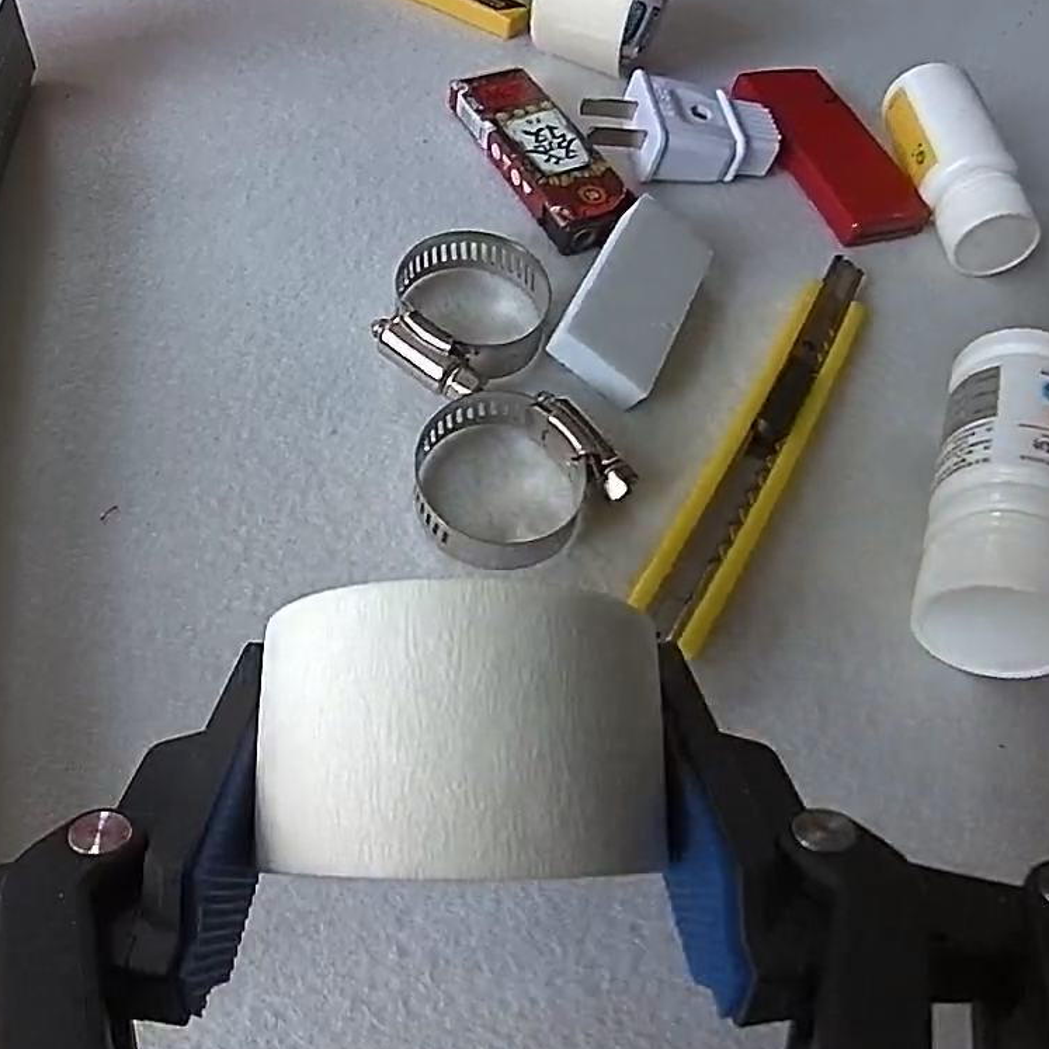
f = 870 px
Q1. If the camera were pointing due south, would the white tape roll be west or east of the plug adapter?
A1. east

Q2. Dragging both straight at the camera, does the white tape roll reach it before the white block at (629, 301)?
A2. yes

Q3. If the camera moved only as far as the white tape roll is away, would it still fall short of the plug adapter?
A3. yes

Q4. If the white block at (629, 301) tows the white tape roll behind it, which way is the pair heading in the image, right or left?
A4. right

